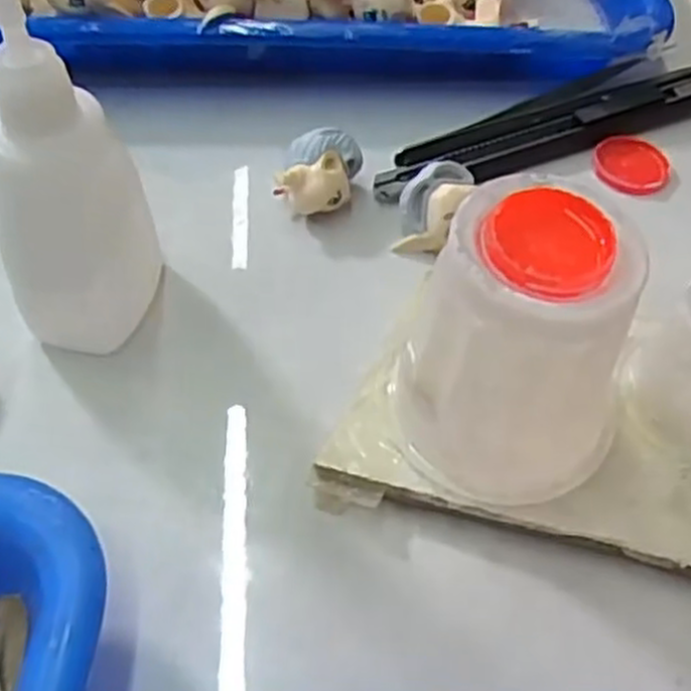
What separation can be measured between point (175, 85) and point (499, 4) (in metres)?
0.12

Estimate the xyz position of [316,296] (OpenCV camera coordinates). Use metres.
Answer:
(-0.008, -0.015, 0.239)

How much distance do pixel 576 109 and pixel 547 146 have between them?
0.066 ft

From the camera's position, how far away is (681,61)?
303mm

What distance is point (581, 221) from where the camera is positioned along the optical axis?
162 millimetres

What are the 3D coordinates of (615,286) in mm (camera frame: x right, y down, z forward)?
(53, -12, 155)

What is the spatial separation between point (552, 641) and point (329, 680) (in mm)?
51

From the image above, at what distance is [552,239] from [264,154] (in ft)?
0.46

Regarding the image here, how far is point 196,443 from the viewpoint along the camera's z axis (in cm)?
21.0

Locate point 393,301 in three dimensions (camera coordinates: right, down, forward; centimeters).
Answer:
(1.4, -1.3, 23.8)

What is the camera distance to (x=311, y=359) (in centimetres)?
22.7

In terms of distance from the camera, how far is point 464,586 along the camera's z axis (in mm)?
191

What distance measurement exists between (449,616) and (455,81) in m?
0.20

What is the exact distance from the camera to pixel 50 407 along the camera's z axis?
0.21m

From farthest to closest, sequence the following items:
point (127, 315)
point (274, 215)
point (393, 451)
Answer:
point (274, 215) > point (127, 315) > point (393, 451)

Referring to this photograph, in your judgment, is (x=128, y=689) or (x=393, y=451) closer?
(x=128, y=689)

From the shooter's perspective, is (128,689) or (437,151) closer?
(128,689)

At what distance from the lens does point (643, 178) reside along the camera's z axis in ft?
0.89

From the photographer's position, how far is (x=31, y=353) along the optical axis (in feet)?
0.73

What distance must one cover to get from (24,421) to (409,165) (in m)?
0.14

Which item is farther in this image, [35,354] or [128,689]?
[35,354]

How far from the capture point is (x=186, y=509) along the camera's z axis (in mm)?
199

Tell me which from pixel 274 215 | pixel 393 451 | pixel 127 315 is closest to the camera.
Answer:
pixel 393 451
